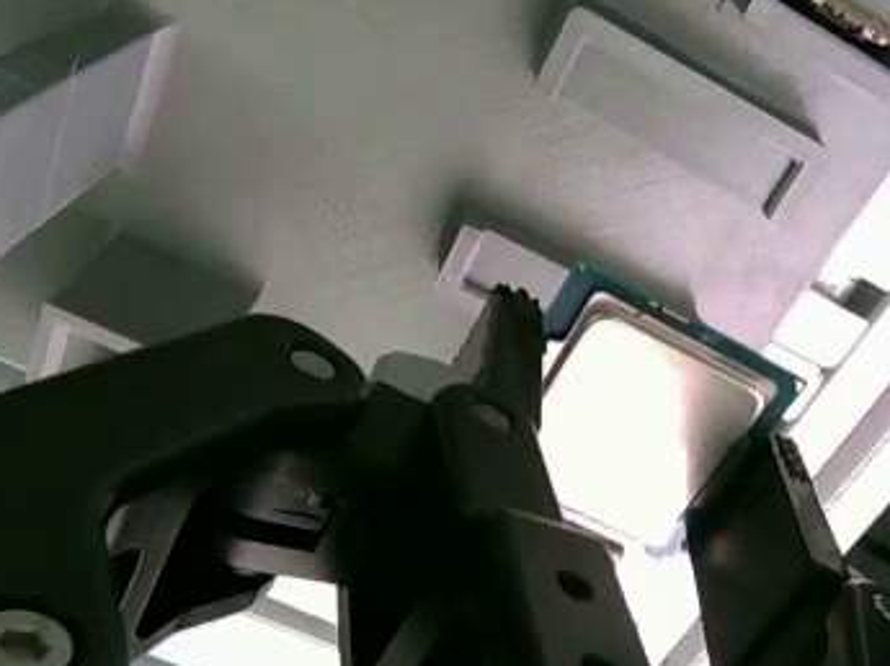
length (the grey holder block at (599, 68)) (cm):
5.7
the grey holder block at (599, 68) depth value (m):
0.193
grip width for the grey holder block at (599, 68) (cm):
1.6
